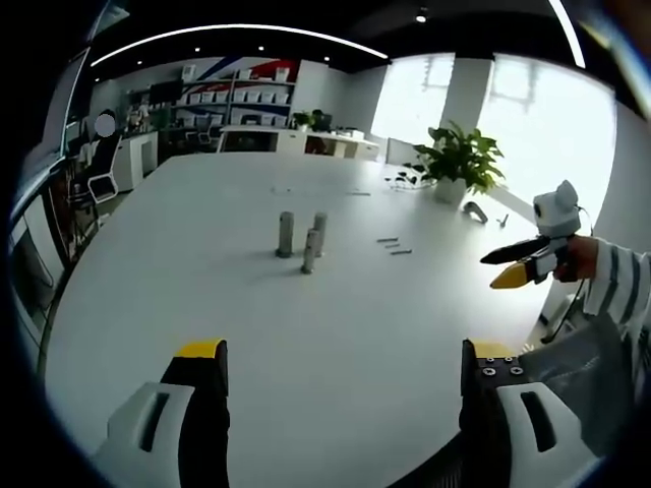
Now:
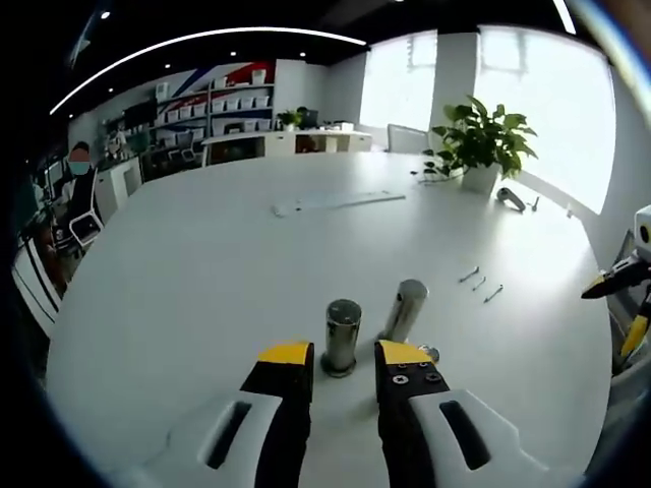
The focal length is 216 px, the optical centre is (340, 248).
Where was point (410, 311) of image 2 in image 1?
[319, 226]
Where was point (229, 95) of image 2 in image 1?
[251, 87]
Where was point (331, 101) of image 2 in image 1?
[347, 107]
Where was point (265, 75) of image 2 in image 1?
[288, 74]
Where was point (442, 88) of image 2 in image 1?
[451, 110]
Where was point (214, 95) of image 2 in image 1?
[237, 84]
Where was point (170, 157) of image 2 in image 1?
[187, 137]
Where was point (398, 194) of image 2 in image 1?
[364, 192]
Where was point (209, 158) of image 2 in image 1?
[223, 144]
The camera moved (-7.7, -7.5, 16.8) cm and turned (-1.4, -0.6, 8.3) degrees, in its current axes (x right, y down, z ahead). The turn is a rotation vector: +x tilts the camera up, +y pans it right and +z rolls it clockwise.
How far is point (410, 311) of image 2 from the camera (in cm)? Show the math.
In image 1: (319, 226)
Lens distortion: small
Without the rotation = (319, 226) rotated by (1.4, 0.6, -8.3) degrees = (318, 224)
Shift in x = 318 - 410 = -92 px
Pixels from centre = 318 - 340 = -22 px
Depth = (focal length * move right - pixels from centre * move ahead) / shift = (216 * (-7.7) - (-22) * 16.8) / (-92) = (-1663.2 - (-369.6)) / (-92) = -1293.6 / (-92) = 14.1 cm
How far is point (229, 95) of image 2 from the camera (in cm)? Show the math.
In image 1: (251, 87)
Lens distortion: too large to triangulate
Depth: about 348.2 cm
